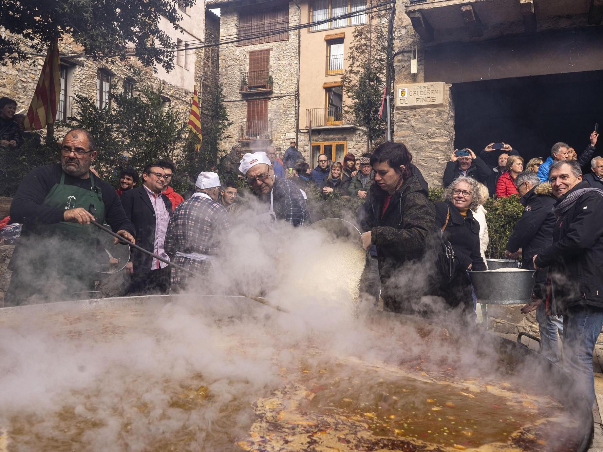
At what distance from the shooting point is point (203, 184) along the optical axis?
3.83 m

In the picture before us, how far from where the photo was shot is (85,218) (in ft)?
9.05

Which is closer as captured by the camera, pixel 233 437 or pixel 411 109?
pixel 233 437

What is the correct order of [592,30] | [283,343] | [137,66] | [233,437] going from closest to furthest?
[233,437] → [283,343] → [592,30] → [137,66]

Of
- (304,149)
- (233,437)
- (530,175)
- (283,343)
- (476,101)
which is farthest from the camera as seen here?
(304,149)

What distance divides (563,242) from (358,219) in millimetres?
1308

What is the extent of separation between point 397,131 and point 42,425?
8.21m

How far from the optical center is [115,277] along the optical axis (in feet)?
15.6

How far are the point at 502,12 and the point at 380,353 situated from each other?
7.33 m

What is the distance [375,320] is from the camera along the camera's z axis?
268 cm

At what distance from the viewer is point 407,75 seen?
8718 mm

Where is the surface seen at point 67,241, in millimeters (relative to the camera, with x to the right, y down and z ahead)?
(-1587, 103, 3234)

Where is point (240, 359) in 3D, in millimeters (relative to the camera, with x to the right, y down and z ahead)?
(-271, 590, 2098)

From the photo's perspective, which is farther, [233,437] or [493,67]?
[493,67]

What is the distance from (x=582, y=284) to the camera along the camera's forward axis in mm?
2820

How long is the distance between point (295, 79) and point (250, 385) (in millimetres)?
22341

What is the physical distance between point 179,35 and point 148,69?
408 centimetres

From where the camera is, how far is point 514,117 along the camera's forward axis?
1186 centimetres

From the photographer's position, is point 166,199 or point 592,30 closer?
point 166,199

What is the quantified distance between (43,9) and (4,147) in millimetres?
2129

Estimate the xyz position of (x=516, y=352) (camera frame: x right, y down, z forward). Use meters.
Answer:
(0.94, 0.55, 2.05)

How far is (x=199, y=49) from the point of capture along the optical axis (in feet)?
75.7

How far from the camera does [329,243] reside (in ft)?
9.45
